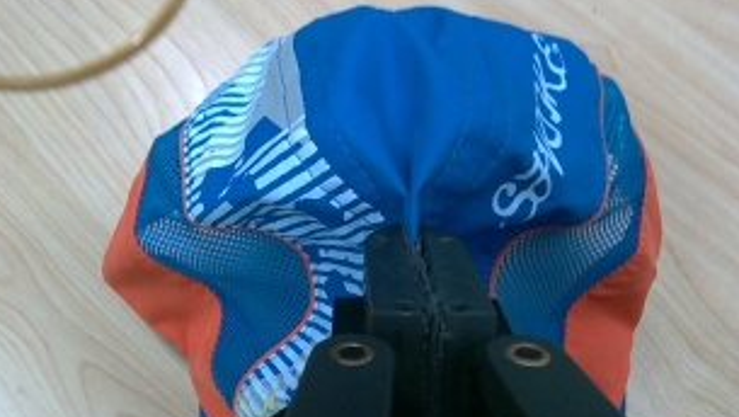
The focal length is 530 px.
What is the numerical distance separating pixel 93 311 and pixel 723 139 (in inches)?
12.08

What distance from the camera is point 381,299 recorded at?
0.083 m

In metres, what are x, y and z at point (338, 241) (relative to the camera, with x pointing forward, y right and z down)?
(0.128, -0.008, 0.008)

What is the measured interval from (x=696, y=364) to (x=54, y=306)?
0.281 m

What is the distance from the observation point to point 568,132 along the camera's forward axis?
13.1 cm

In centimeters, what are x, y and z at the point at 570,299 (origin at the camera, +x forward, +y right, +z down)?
(14.2, 5.4, 2.5)

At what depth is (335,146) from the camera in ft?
0.379

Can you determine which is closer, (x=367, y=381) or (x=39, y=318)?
(x=367, y=381)

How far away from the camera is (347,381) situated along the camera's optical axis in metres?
0.064

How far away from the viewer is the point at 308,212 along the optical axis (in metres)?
0.120

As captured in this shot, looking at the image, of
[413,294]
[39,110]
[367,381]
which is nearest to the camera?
[367,381]

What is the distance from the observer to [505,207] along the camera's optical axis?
125 millimetres

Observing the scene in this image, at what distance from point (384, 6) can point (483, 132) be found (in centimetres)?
19.0

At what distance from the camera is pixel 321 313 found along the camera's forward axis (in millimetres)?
134

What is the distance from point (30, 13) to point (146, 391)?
8.24 inches

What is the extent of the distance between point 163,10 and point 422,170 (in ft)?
0.737

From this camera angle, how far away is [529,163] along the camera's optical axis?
0.387 ft

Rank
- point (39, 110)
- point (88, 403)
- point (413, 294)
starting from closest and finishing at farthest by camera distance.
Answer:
point (413, 294) → point (88, 403) → point (39, 110)

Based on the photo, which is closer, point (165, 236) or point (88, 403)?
point (165, 236)

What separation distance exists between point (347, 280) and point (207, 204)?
1.53 inches

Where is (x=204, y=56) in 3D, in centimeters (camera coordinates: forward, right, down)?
(27.0, -8.4, -7.7)

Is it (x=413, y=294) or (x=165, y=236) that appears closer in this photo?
(x=413, y=294)

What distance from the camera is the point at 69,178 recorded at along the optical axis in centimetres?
24.8
